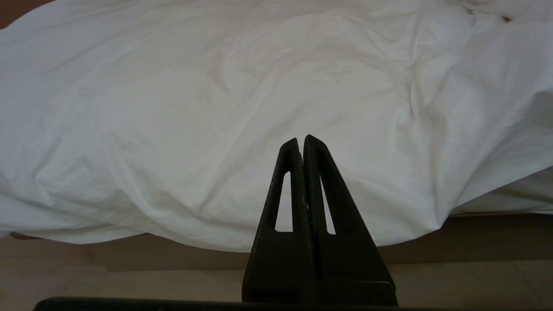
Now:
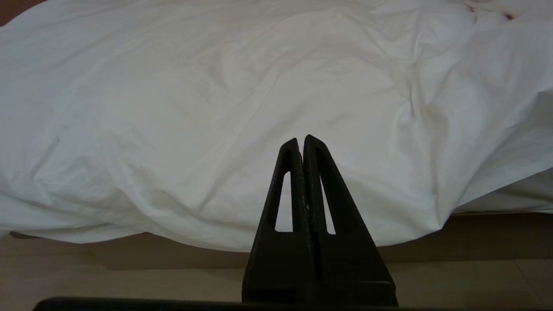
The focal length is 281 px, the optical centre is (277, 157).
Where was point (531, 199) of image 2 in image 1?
[529, 199]
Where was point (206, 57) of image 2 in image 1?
[206, 59]
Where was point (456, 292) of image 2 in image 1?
[456, 293]
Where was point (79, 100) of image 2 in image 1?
[81, 101]
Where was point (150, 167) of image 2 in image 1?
[151, 167]
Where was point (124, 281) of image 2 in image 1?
[124, 282]
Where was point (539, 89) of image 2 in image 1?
[536, 89]
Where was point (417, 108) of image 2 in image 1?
[416, 109]
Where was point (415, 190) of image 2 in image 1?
[414, 190]
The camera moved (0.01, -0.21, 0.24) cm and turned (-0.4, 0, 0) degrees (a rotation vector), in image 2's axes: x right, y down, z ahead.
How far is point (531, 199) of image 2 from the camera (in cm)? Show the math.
Match in image 1: (529, 199)
Lens distortion: small
Corrected for the turn = (529, 199) rotated by (0.4, 0, 0) degrees = (529, 197)
Parallax in x = 529 - 531 = -2 px, too small to triangulate
Depth ≈ 35.6 cm
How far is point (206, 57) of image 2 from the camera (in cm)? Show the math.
Match in image 1: (206, 59)
Lens distortion: small
Corrected for the turn = (206, 59) rotated by (0.4, 0, 0) degrees = (206, 57)
Parallax in x = 206 - 206 = 0 px, too small to triangulate
Depth ≈ 51.8 cm
